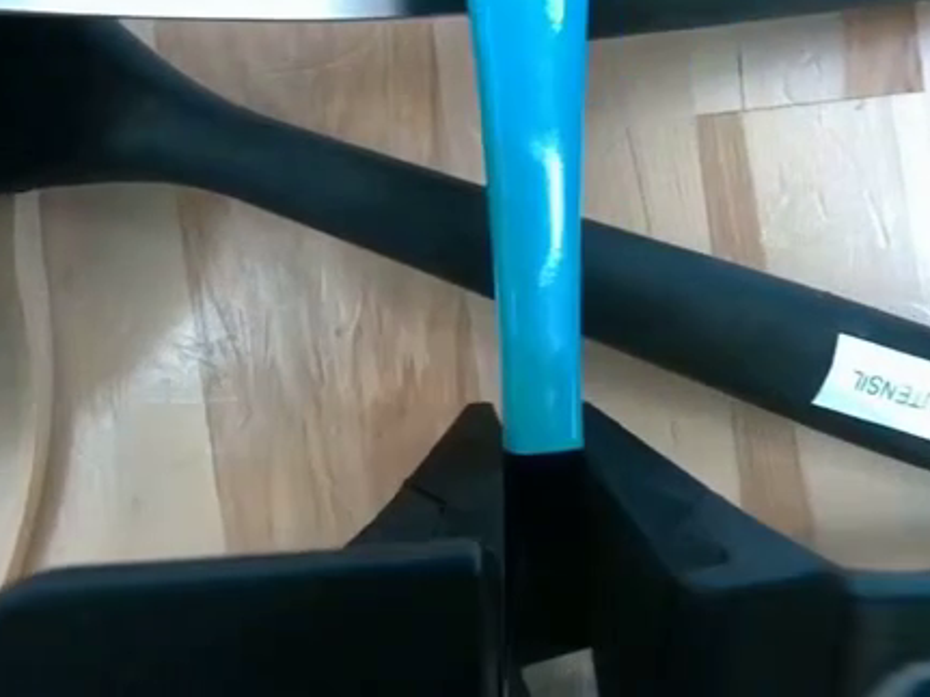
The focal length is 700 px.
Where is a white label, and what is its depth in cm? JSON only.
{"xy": [903, 393], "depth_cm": 10.7}
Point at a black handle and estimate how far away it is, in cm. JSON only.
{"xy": [654, 331], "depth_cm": 10.8}
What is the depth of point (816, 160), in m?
0.12
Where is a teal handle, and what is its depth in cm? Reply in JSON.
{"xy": [525, 180], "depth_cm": 7.8}
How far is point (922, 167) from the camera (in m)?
0.12
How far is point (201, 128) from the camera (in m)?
0.10
